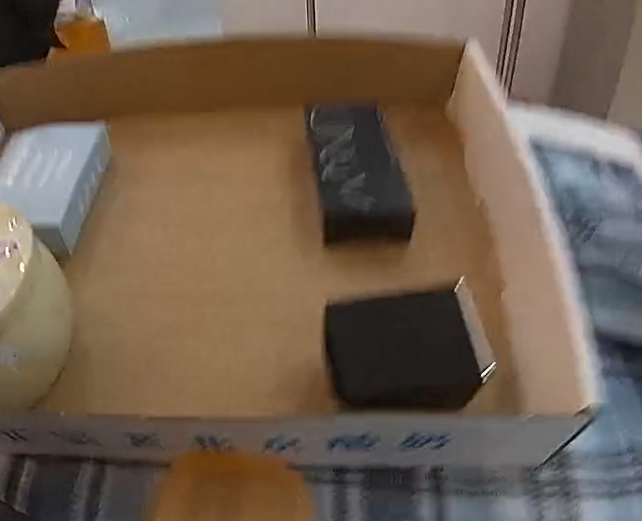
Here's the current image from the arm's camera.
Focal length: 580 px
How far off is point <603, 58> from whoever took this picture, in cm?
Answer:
Maybe 111.4cm.
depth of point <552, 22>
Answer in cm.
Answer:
That's 137.9cm.
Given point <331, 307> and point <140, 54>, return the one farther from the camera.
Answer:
Point <140, 54> is the farther one.
